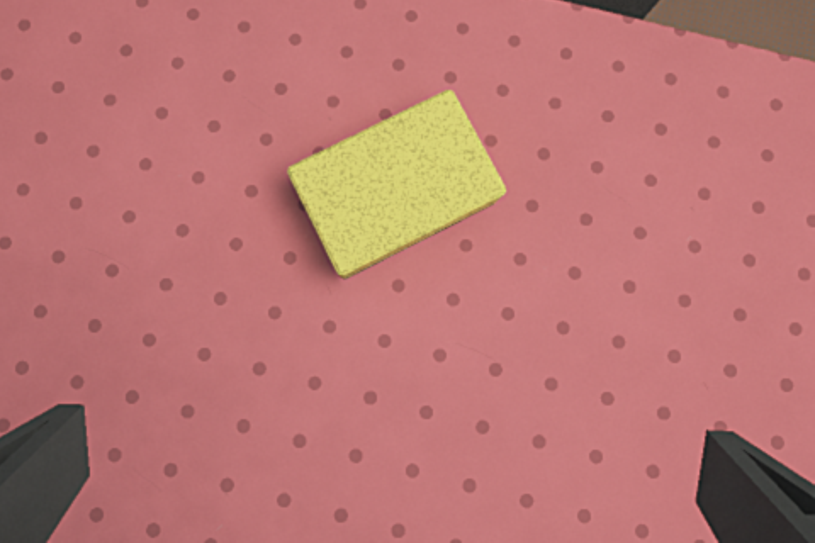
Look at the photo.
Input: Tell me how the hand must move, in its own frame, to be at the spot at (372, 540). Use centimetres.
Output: 1.4 cm left, 21.4 cm down and 24.4 cm forward, gripper frame.
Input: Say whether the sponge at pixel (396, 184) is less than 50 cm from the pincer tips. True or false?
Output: true
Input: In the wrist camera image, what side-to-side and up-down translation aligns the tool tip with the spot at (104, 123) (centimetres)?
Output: Slide 19.0 cm left and 2.0 cm up.
